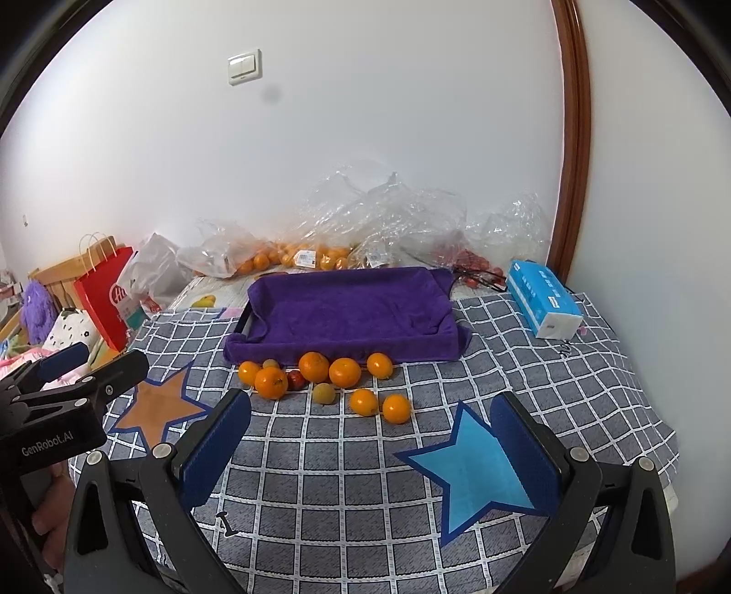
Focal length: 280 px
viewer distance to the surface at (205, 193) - 61.6 cm.
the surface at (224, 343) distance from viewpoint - 41.4 cm.
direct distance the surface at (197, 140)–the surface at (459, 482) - 87.3 cm.
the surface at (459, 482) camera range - 23.8 cm.
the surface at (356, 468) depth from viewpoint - 25.8 cm.
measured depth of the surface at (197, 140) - 52.9 cm.
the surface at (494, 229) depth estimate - 58.0 cm.
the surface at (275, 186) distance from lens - 61.2 cm.
